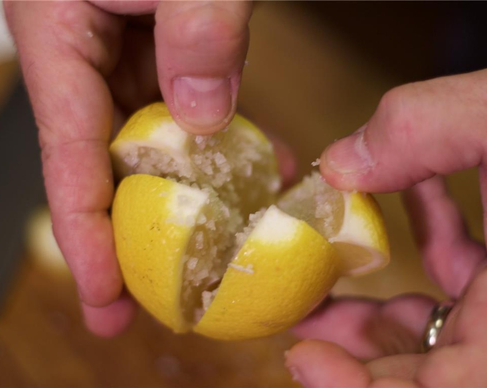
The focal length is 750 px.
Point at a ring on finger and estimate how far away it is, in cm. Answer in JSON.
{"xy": [435, 324], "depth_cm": 21.4}
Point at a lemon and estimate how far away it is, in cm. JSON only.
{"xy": [231, 230], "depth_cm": 21.0}
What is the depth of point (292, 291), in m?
0.189
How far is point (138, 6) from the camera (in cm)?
22.1
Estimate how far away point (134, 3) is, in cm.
22.1
